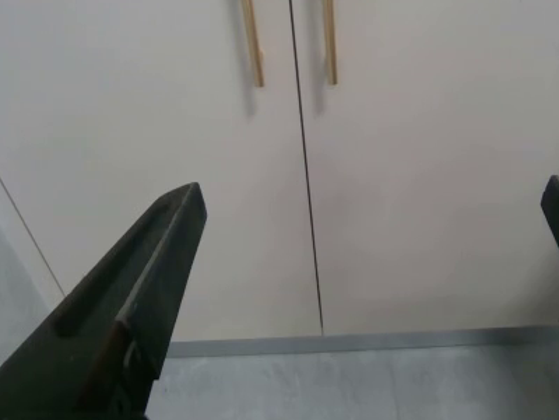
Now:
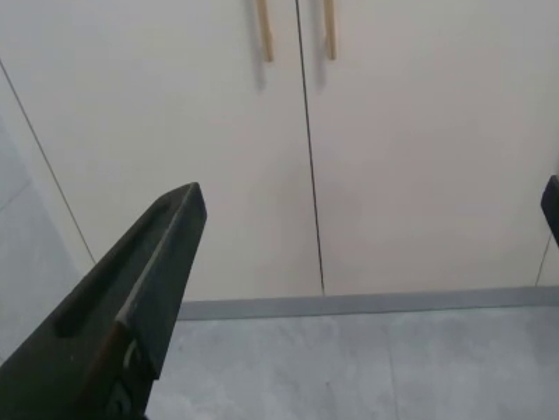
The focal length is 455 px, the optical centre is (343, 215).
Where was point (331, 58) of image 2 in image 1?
[333, 82]
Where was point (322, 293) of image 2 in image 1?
[320, 333]
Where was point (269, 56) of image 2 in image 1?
[259, 80]
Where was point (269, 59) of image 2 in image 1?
[259, 83]
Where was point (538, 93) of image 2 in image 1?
out of view
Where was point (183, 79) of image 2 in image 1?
[160, 104]
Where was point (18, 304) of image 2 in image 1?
out of view
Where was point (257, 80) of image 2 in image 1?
[246, 105]
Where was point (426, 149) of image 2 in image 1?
[440, 181]
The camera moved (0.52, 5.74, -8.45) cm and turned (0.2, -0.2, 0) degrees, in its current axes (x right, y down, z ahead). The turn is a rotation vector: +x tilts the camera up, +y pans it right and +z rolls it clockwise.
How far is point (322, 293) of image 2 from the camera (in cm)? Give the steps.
Same point in image 1: (320, 333)
Lens distortion: small
Corrected for the turn = (320, 333) rotated by (-0.2, 0.2, 0) degrees = (322, 335)
Parallax in y = 335 - 293 = 42 px
Pixels from centre = 335 - 215 = 120 px
Depth = (focal length * move down - pixels from centre * move ahead) / parallax = (455 * 5.74 - 120 * (-8.45)) / 42 = (2611.7 - (-1014)) / 42 = 3625.7 / 42 = 86.3 cm
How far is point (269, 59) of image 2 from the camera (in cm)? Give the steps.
Same point in image 1: (259, 83)
Lens distortion: small
Corrected for the turn = (259, 83) rotated by (-0.2, 0.2, 0) degrees = (261, 85)
Parallax in y = 85 - 59 = 26 px
Pixels from centre = 85 - 215 = -130 px
Depth = (focal length * move down - pixels from centre * move ahead) / parallax = (455 * 5.74 - (-130) * (-8.45)) / 26 = (2611.7 - 1098.5) / 26 = 1513.2 / 26 = 58.2 cm
